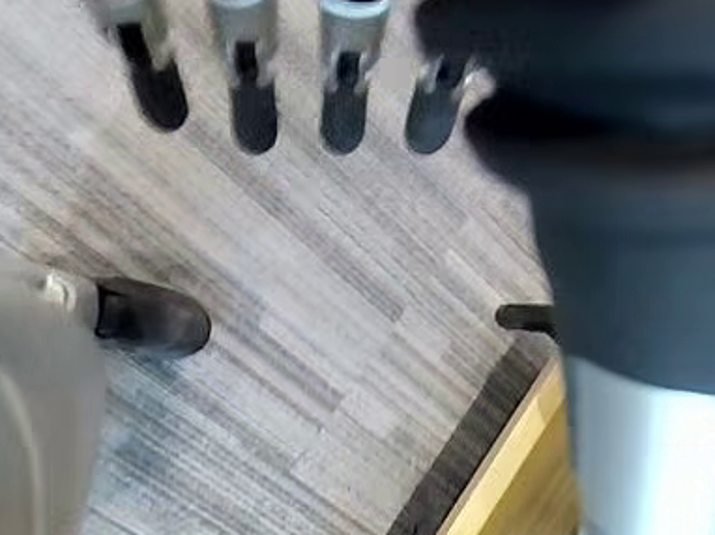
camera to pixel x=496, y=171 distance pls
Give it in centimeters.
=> 7.7
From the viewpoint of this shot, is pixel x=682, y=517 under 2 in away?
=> no
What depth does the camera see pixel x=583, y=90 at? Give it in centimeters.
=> 7.0
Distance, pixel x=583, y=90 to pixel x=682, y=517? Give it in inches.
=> 3.2
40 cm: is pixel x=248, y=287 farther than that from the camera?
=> yes
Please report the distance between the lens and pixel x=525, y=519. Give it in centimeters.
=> 63.1
